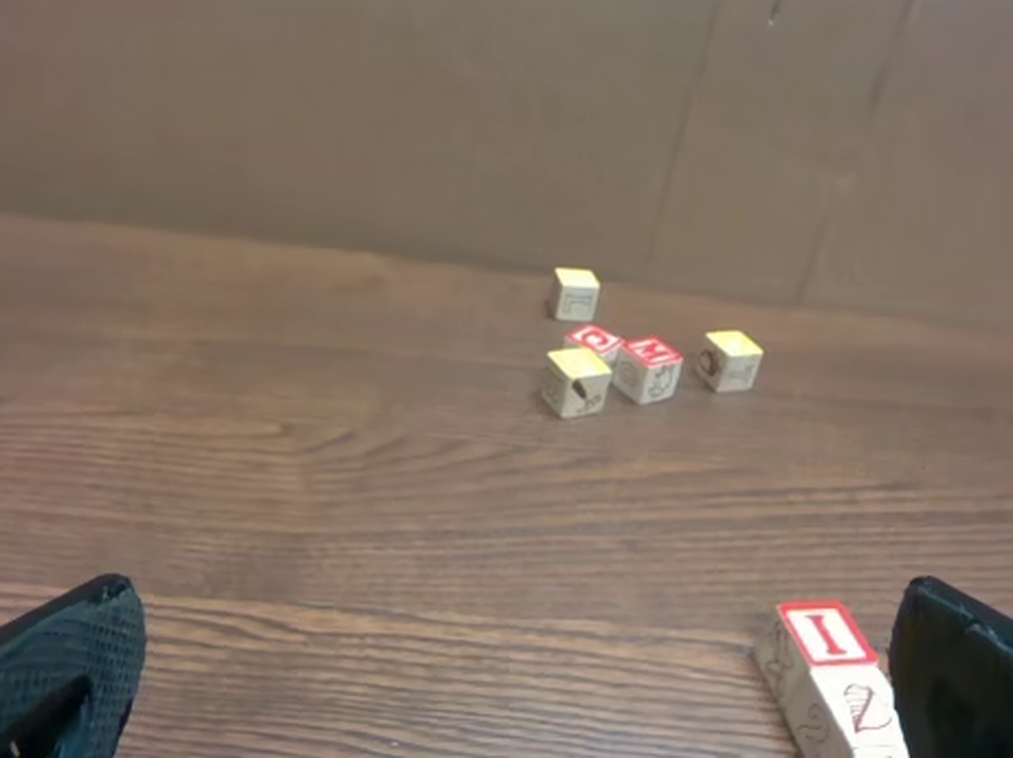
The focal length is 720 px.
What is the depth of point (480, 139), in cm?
57.5
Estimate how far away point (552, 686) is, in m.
0.28
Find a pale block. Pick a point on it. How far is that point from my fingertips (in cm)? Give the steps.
Where the fingertips would meet: at (501, 617), depth: about 9.5 cm
Pale block: at (649, 361), depth: about 44.9 cm
Forward = object depth - fingertip depth = 44.9 - 9.5 = 35.4 cm
Right of the fingertips: about 8.9 cm
Down from the fingertips: about -3.6 cm
Distance = sqrt(forward^2 + right^2 + down^2) = sqrt(35.4^2 + 8.9^2 + (-3.6)^2) = 36.7 cm
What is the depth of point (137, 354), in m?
0.43
